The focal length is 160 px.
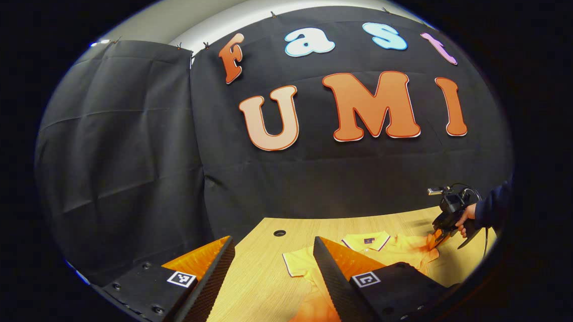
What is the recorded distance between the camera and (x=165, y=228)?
571 mm

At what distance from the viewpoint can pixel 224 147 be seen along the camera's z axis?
2.625 feet

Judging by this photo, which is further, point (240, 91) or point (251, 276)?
point (240, 91)

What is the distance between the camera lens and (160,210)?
22.68 inches

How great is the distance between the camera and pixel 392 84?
47.6cm

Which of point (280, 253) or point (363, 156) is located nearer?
point (280, 253)

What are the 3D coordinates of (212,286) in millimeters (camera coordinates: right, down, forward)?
(-48, 96, 68)

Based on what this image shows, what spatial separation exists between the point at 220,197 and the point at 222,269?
80.3cm

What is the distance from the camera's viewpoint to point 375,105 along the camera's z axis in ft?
1.75

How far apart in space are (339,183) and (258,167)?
0.40 m

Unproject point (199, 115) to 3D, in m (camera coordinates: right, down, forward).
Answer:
(-0.494, -0.313, 0.802)

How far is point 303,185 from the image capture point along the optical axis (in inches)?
28.11

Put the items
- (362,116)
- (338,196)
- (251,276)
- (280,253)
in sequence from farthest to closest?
(338,196) > (362,116) > (280,253) > (251,276)

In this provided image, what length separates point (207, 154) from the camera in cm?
81.9

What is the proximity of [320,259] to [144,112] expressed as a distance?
0.96 metres

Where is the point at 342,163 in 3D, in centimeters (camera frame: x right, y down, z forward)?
(23.3, 1.1, 64.0)

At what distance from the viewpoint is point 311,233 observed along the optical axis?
0.59 meters

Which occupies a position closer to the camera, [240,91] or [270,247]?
[270,247]

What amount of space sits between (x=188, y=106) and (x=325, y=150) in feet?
2.71

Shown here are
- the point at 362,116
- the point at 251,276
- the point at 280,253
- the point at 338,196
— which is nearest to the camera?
the point at 251,276

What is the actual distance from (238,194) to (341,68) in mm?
863

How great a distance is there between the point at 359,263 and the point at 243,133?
78.0 cm

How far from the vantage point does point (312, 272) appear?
35.6 cm
